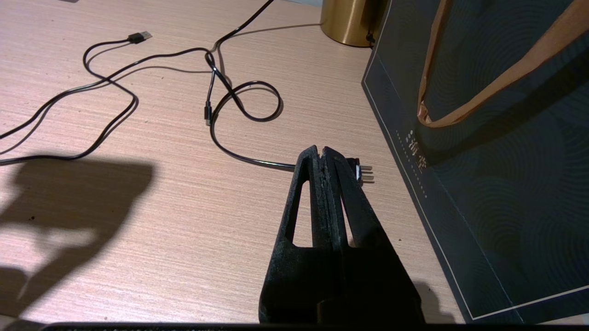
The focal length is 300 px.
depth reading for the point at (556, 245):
7 inches
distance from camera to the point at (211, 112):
14 inches
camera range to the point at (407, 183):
12 inches
